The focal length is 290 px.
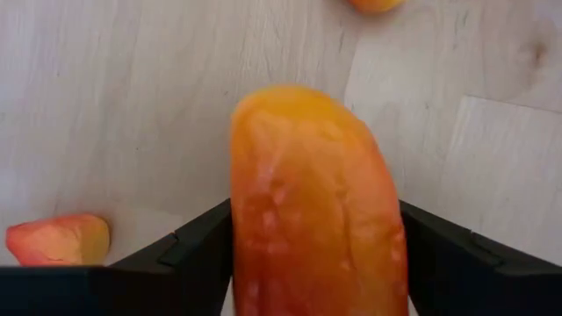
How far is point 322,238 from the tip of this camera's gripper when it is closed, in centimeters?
3.7

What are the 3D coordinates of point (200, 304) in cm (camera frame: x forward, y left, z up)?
(6.9, 2.0, -3.5)

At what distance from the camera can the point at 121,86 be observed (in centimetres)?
12.1

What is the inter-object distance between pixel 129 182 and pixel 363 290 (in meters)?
0.104

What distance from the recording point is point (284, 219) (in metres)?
0.074

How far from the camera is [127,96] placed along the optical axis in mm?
122

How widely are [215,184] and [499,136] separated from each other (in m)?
0.120

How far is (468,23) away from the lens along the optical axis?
11.4 cm

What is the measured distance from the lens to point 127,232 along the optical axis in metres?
0.124

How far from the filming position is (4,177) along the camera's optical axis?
0.126 m

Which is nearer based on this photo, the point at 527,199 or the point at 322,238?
the point at 322,238

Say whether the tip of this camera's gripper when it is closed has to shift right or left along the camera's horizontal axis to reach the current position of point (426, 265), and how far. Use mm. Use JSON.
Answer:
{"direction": "right", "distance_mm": 29}

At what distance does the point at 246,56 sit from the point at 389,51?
5.9 centimetres

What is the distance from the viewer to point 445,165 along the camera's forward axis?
117mm

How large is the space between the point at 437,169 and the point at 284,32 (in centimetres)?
8.5

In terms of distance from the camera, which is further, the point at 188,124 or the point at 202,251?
the point at 188,124

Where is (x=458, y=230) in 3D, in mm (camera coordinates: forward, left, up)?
(75, -47, -19)

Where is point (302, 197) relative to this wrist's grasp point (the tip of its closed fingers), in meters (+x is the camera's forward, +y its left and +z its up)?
(-0.035, 0.005, 0.009)

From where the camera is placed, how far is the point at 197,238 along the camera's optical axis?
0.230 feet

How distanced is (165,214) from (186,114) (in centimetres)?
4.4

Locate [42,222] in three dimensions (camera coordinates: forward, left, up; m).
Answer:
(0.109, 0.094, -0.024)

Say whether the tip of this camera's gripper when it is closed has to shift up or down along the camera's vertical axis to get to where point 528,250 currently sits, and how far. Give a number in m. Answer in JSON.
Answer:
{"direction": "down", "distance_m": 0.019}

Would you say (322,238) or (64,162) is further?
(64,162)

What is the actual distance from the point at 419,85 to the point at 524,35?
46 mm

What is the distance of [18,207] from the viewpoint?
0.415 ft
